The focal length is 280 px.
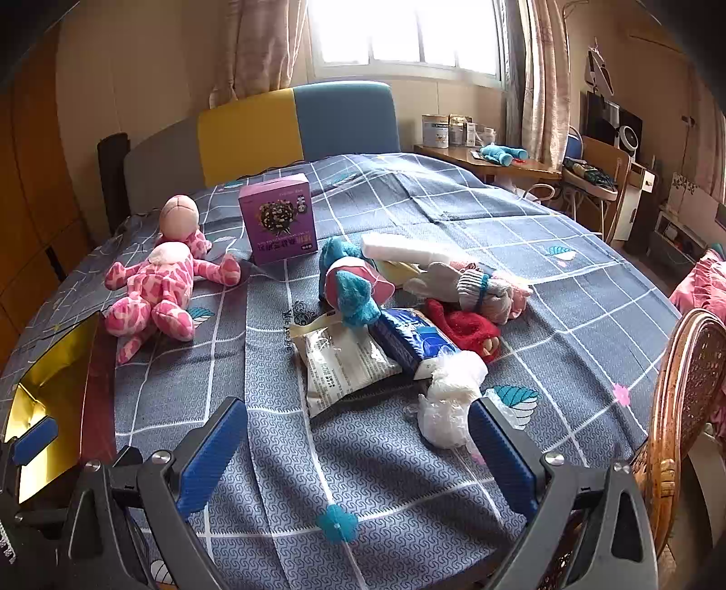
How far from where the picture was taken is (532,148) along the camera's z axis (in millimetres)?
1105

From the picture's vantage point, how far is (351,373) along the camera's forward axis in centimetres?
22.4

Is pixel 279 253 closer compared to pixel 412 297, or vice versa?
pixel 412 297

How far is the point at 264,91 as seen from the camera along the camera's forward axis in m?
0.797

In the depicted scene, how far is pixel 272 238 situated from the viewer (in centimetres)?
38.9

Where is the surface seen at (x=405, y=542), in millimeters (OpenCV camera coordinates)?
(31, 144, 133)

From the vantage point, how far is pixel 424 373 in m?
0.215

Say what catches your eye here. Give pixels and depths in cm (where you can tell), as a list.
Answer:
- blue packet [413,341]: 22.4 cm
- wicker chair [685,409]
- crumpled plastic bag [447,400]: 18.3 cm
- pink spotted plush doll [157,284]: 28.0 cm
- open gold-lined box [50,386]
- white packet [345,363]: 23.0 cm

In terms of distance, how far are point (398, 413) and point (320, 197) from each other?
1.801ft

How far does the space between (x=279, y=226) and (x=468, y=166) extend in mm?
795

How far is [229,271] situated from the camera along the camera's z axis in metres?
0.354

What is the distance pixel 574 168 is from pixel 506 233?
1.367 m

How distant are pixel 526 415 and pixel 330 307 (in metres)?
0.236

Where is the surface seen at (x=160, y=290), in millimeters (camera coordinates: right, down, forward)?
(-243, -33, 281)

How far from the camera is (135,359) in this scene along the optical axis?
27.8cm

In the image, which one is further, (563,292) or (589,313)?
(563,292)

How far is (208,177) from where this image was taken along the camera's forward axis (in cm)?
82.3

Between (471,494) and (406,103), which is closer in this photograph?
(471,494)
